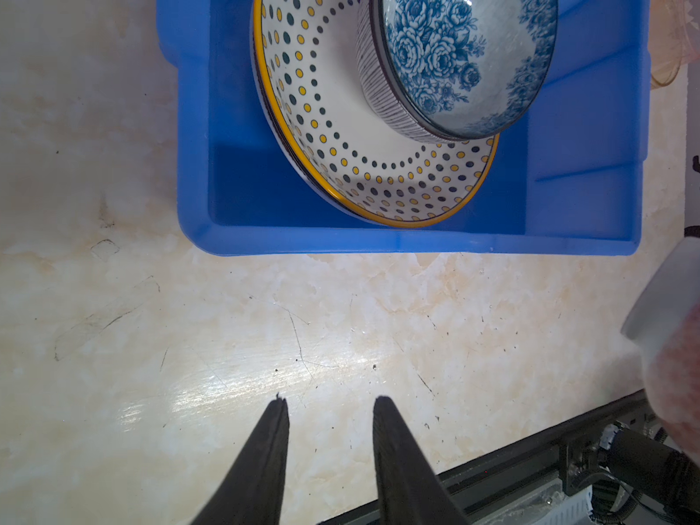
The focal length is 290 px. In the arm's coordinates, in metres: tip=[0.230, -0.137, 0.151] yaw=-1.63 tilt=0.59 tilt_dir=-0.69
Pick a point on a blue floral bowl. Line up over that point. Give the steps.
Blue floral bowl: at (453, 59)
Spot straight below the gripper: (254, 322)
Error right in the image ≈ 0.124 m
Error up in the image ≈ 0.176 m
Image right, in the arm's axes = (cos(yaw), sin(yaw)) = (cos(-1.63), sin(-1.63)) = (-0.059, -0.998)
Image up, in the arm's axes = (-sin(yaw), cos(yaw)) = (0.998, -0.059)
Move = error right × image right + error up × image up = 0.124 × (-0.059, -0.998) + 0.176 × (0.998, -0.059) = (0.168, -0.134) m
Target = tip + move = (0.230, -0.137) + (0.168, -0.134) = (0.398, -0.271) m
Distance to move = √(0.168² + (-0.134)²) = 0.215 m
Lined up to begin with (within 0.02 m)? 0.215 ≥ 0.02, so no
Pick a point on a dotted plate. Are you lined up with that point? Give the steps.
Dotted plate: at (403, 183)
Spot straight below the gripper: (254, 322)
Error right in the image ≈ 0.109 m
Error up in the image ≈ 0.102 m
Image right, in the arm's axes = (cos(yaw), sin(yaw)) = (cos(-1.63), sin(-1.63)) = (-0.059, -0.998)
Image up, in the arm's axes = (-sin(yaw), cos(yaw)) = (0.998, -0.059)
Move = error right × image right + error up × image up = 0.109 × (-0.059, -0.998) + 0.102 × (0.998, -0.059) = (0.095, -0.115) m
Target = tip + move = (0.230, -0.137) + (0.095, -0.115) = (0.325, -0.252) m
Distance to move = √(0.095² + (-0.115)²) = 0.149 m
Lined up (within 0.02 m)? 0.149 ≥ 0.02, so no
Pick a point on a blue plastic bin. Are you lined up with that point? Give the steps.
Blue plastic bin: at (558, 199)
Spot straight below the gripper: (254, 322)
Error right in the image ≈ 0.306 m
Error up in the image ≈ 0.101 m
Image right, in the arm's axes = (cos(yaw), sin(yaw)) = (cos(-1.63), sin(-1.63)) = (-0.059, -0.998)
Image up, in the arm's axes = (-sin(yaw), cos(yaw)) = (0.998, -0.059)
Move = error right × image right + error up × image up = 0.306 × (-0.059, -0.998) + 0.101 × (0.998, -0.059) = (0.083, -0.311) m
Target = tip + move = (0.230, -0.137) + (0.083, -0.311) = (0.313, -0.448) m
Distance to move = √(0.083² + (-0.311)²) = 0.322 m
Lined up (within 0.02 m)? 0.322 ≥ 0.02, so no
